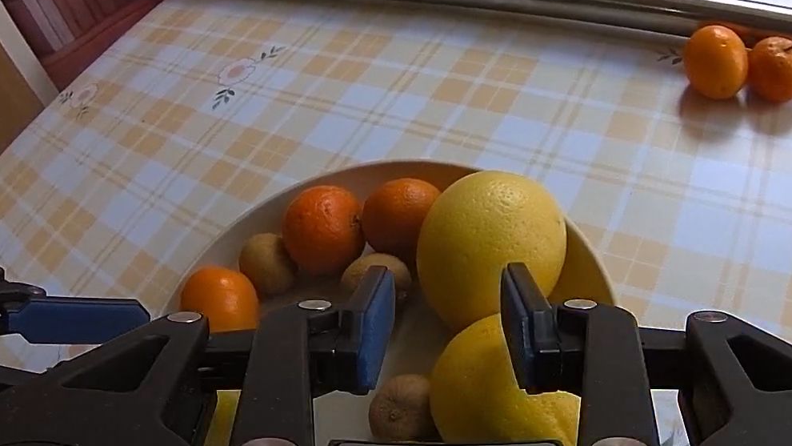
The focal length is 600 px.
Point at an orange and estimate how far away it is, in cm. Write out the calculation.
Position in the image: (323, 237)
Edges: (317, 185), (327, 275)
Apparent span = sqrt((327 - 317)^2 + (275 - 185)^2) = 91 px
Actual span: about 4.0 cm
Distance = focal length * actual span / apparent span = 600 * 4.0 / 91 = 26.4 cm
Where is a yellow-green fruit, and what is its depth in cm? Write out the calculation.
Position in the image: (493, 219)
Edges: (416, 272), (561, 213)
Apparent span = sqrt((561 - 416)^2 + (272 - 213)^2) = 157 px
Actual span: about 5.9 cm
Distance = focal length * actual span / apparent span = 600 * 5.9 / 157 = 22.5 cm
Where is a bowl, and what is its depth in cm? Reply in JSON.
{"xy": [422, 335], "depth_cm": 23.6}
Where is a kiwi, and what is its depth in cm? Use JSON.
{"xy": [399, 414], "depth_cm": 18.9}
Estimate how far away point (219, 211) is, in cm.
32.1
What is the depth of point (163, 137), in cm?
38.5
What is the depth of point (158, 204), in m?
0.337
